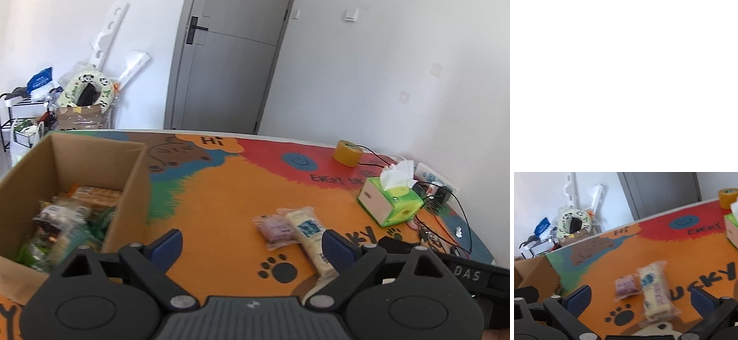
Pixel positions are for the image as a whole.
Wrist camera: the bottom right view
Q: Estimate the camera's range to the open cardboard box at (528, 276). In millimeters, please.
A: ~296mm
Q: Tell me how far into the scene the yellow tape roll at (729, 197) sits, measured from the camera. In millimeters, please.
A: ~466mm
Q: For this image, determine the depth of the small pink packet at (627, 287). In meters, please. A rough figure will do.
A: ~0.30m
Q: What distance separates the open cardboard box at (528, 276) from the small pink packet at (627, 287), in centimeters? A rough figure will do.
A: ~20cm
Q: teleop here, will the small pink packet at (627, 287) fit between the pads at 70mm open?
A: Yep
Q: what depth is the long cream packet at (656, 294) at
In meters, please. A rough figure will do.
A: ~0.25m
